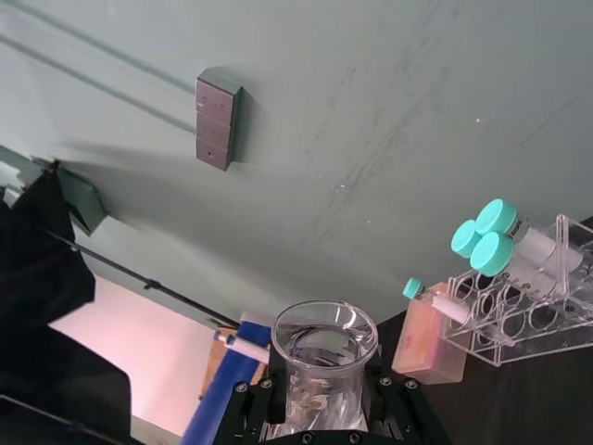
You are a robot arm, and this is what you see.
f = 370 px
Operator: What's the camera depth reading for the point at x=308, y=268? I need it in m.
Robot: 1.32 meters
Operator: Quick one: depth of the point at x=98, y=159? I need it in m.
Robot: 1.27 meters
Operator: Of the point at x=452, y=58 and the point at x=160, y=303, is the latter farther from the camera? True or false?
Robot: True
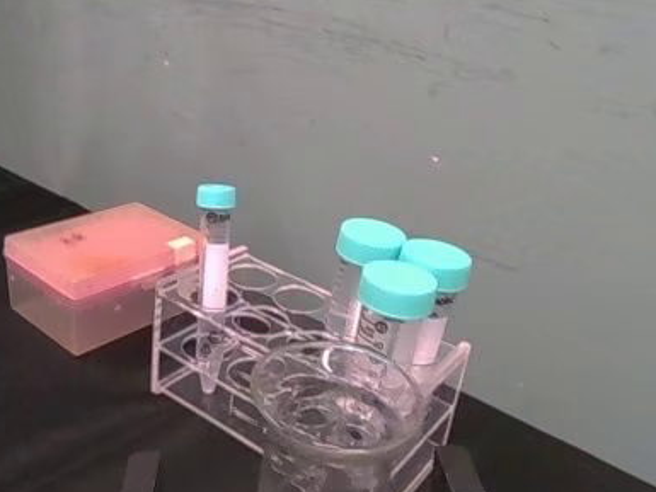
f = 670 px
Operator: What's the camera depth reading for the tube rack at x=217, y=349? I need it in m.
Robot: 0.37 meters
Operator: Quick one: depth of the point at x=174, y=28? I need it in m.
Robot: 0.85 meters
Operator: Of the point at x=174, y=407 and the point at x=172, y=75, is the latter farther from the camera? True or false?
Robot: True
